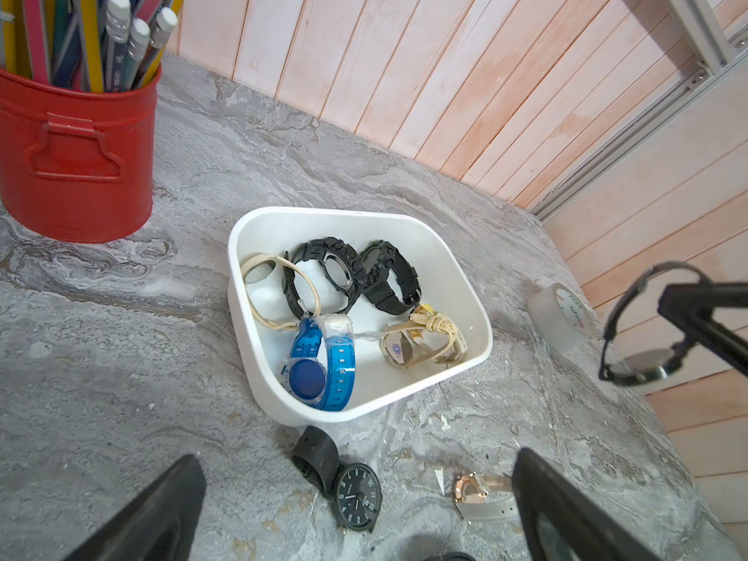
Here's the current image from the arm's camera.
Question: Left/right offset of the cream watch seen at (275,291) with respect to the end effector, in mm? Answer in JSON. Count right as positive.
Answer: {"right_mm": -75}

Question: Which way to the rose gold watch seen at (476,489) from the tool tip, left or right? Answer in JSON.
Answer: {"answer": "right"}

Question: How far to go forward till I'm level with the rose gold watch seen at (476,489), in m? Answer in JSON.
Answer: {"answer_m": 0.112}

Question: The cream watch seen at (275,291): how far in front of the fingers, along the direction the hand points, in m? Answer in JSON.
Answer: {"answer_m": 0.192}

